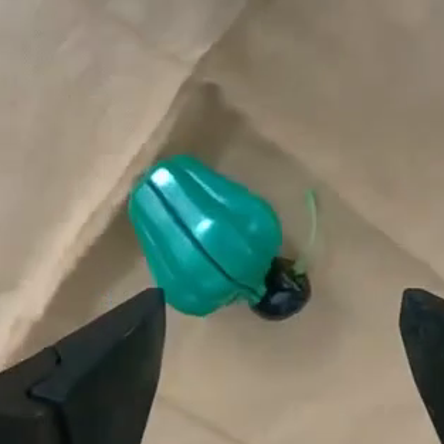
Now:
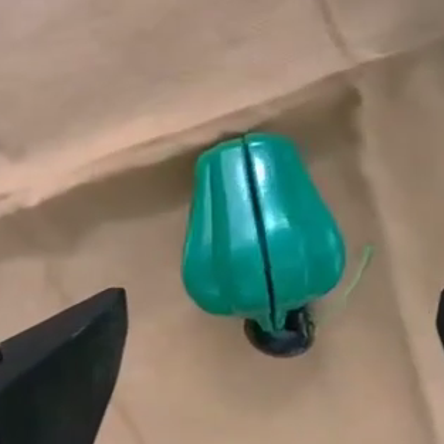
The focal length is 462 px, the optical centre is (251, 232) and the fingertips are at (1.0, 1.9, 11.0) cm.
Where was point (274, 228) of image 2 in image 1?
[202, 230]
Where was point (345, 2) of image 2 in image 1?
[158, 26]
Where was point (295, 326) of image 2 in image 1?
[283, 287]
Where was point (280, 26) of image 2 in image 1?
[123, 76]
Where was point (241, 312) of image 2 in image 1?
[224, 301]
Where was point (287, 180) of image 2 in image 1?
[193, 188]
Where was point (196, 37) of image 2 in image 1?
[72, 123]
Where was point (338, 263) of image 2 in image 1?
[274, 226]
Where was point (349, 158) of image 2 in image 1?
[243, 135]
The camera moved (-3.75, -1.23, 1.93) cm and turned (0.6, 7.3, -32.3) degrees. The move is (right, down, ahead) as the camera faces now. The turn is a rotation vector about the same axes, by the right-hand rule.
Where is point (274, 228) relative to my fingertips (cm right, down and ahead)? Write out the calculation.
Match in image 1: (202, 230)
Lens distortion: small
With the camera's turn undone = (202, 230) rotated by (-0.6, -7.3, 32.3) degrees = (152, 192)
Shift in x = 152 − 274 = -122 px
Pixels from centre = 152 − 251 = -99 px
Depth = (focal length × move right − pixels from centre × move ahead) ÷ shift = (462 × (-3.75) − (-99) × 1.93) ÷ (-122) = (-1732.5 − (-191.07)) ÷ (-122) = -1541.43 ÷ (-122) = 12.6 cm
Right of the camera = (x − centre x) × depth ÷ focal length = (274 − 251) × 12.6 ÷ 462 = 0.6 cm
Down from the camera = (y − centre y) × depth ÷ focal length = (228 − 232) × 12.6 ÷ 462 = -0.1 cm
Offset = (right, down, depth) − fingertips = (0.6, -0.1, 12.6) − (1.0, 1.9, 11.0) = (-0.4, -2.0, 1.6) cm
Between the fingers? no
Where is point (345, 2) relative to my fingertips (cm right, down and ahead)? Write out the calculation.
Match in image 1: (158, 26)
Lens distortion: small
With the camera's turn undone = (158, 26) rotated by (-0.6, -7.3, 32.3) degrees = (225, -6)
Shift in x = 225 − 345 = -120 px
Pixels from centre = 225 − 251 = -26 px
Depth = (focal length × move right − pixels from centre × move ahead) ÷ shift = (462 × (-3.75) − (-26) × 1.93) ÷ (-120) = (-1732.5 − (-50.18)) ÷ (-120) = -1682.32 ÷ (-120) = 14.0 cm
Right of the camera = (x − centre x) × depth ÷ focal length = (345 − 251) × 14.0 ÷ 462 = 2.8 cm
Down from the camera = (y − centre y) × depth ÷ focal length = (2 − 232) × 14.0 ÷ 462 = -7.0 cm
Offset = (right, down, depth) − fingertips = (2.8, -7.0, 14.0) − (1.0, 1.9, 11.0) = (1.8, -8.9, 3.0) cm
Between the fingers? no
